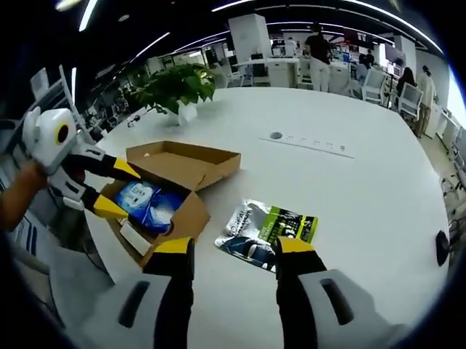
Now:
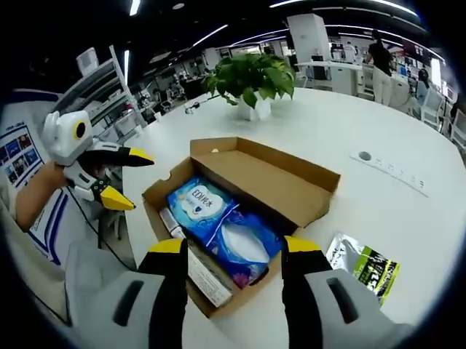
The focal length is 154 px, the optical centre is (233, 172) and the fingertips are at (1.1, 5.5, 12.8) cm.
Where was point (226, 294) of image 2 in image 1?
[148, 246]
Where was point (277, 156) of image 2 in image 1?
[190, 149]
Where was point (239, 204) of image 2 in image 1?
[160, 189]
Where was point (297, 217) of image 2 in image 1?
[192, 185]
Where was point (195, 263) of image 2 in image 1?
[133, 233]
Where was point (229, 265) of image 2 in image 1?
[156, 231]
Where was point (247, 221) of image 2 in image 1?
[165, 199]
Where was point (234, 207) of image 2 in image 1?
[158, 191]
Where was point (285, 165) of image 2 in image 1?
[195, 155]
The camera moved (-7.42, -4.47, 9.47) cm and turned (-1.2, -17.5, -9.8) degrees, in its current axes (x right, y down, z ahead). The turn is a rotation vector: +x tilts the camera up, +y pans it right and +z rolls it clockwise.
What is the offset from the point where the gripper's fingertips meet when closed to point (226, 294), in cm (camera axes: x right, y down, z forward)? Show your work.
In image 1: (148, 246)
Lens distortion: too large to triangulate
Depth by eye ≈ 14.2 cm
Right of the camera ≈ -0.9 cm
Down from the camera ≈ 14.9 cm
Offset = (right, down, depth) − fingertips = (-0.9, 14.9, 14.2) − (1.1, 5.5, 12.8) = (-2.0, 9.4, 1.4) cm
Between the fingers? no
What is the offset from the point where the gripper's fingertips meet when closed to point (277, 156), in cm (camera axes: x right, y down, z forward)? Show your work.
In image 1: (190, 149)
Lens distortion: small
Corrected for the turn = (190, 149) rotated by (1.2, 17.5, 9.8) degrees = (242, 144)
Disparity in x = 242 − 277 = -35 px
Pixels from centre = 242 − 233 = 9 px
Depth = (focal length × move right − pixels from centre × move ahead) / disparity = (154 × (-7.42) − 9 × 9.47) / (-35) = (-1142.68 − 85.23) / (-35) = -1227.91 / (-35) = 35.1 cm
Right of the camera ≈ 10.2 cm
Down from the camera ≈ -3.6 cm
Offset = (right, down, depth) − fingertips = (10.2, -3.6, 35.1) − (1.1, 5.5, 12.8) = (9.1, -9.1, 22.3) cm
Between the fingers? no
